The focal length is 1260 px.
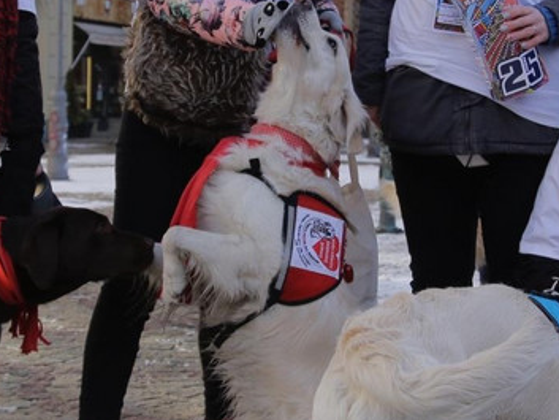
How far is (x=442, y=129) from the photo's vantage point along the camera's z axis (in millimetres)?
3361

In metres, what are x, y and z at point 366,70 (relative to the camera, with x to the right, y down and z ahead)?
(0.25, -0.40, 3.59)

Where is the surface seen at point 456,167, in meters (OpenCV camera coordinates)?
(0.49, -0.12, 3.49)

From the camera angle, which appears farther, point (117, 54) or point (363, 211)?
point (117, 54)

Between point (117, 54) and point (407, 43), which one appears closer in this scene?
point (407, 43)

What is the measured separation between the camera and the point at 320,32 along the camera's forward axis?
11.2ft

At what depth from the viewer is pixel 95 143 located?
30.0m

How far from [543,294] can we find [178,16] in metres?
1.21

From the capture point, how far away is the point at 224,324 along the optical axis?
3.30 meters

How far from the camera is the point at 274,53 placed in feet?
11.3

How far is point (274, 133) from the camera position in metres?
3.37

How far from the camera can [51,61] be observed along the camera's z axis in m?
31.0

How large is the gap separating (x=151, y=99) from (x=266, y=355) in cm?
77

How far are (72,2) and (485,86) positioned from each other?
94.9 feet

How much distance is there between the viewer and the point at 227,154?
3329 millimetres

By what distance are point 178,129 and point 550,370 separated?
1.33 m

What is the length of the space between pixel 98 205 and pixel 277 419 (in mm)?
9553

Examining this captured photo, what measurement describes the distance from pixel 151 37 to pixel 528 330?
144cm

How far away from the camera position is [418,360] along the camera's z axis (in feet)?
8.25

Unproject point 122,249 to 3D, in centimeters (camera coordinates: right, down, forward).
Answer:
(-38, 10, 309)
